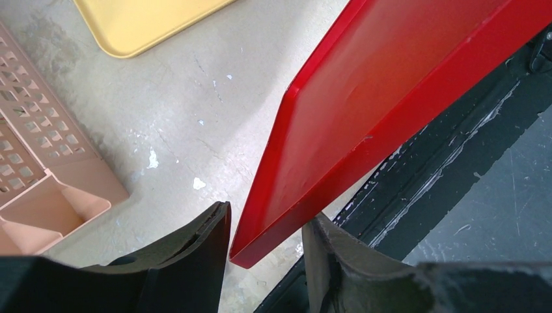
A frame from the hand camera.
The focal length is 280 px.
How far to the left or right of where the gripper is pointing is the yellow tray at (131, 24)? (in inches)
7 left
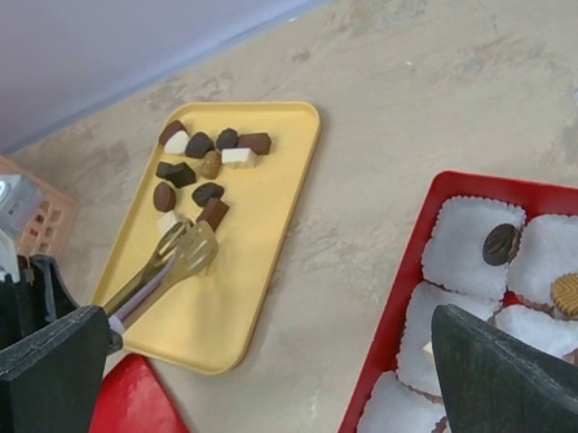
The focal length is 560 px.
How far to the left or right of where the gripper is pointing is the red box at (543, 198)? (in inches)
8 right
